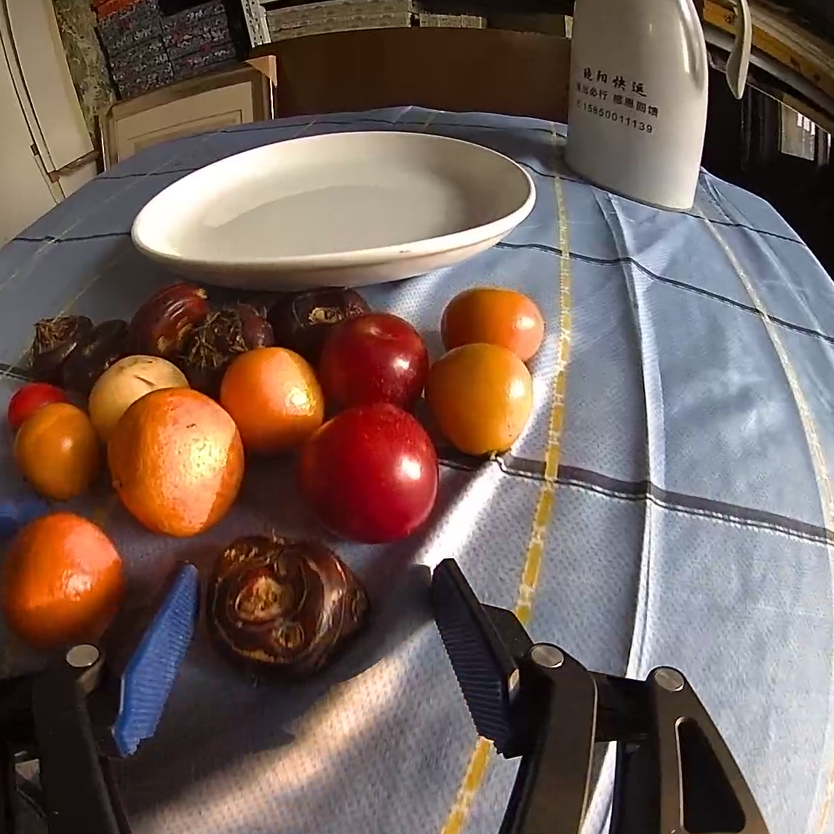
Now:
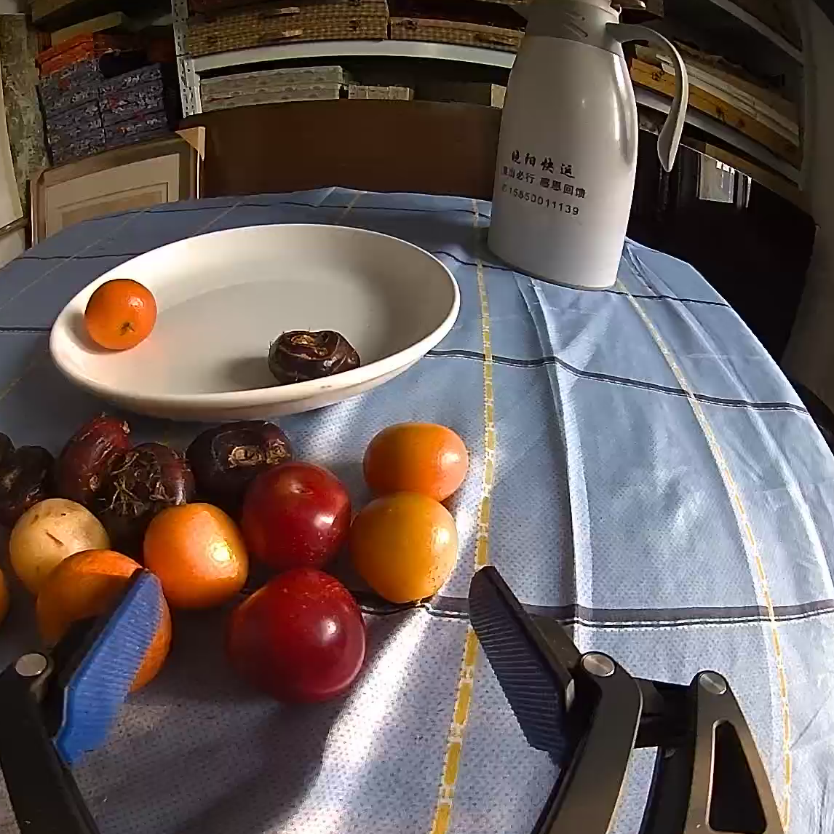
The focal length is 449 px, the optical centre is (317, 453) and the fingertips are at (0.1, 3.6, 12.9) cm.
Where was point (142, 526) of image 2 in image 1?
[220, 372]
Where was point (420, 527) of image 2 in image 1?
[496, 375]
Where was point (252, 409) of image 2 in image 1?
[331, 272]
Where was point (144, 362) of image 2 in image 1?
[224, 247]
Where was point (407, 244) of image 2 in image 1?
[483, 149]
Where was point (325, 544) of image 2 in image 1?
[402, 384]
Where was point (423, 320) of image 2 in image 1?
[500, 208]
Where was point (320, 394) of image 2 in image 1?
[398, 261]
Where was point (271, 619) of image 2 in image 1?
[344, 445]
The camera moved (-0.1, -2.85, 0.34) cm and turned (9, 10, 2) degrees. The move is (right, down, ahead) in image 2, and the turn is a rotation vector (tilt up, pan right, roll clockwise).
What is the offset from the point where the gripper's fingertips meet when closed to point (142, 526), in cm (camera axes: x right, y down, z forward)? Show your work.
In image 1: (220, 372)
Lens distortion: too large to triangulate
Estimated depth: about 15.5 cm
Right of the camera: about -6.5 cm
Down from the camera: about 2.7 cm
Offset = (right, down, depth) - fingertips = (-6.5, 2.7, 15.5) - (0.1, 3.6, 12.9) = (-6.6, -0.9, 2.6) cm
Between the fingers? no
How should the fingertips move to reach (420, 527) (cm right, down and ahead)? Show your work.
In image 1: (496, 375)
Lens distortion: too large to triangulate
Estimated depth: about 13.6 cm
Right of the camera = (x - centre x) * depth / focal length = (420 - 317) * 13.6 / 449 = 3.1 cm
Down from the camera = (y - centre y) * depth / focal length = (527 - 453) * 13.6 / 449 = 2.2 cm
Offset = (right, down, depth) - fingertips = (3.1, 2.2, 13.6) - (0.1, 3.6, 12.9) = (3.0, -1.4, 0.7) cm
Between the fingers? maybe
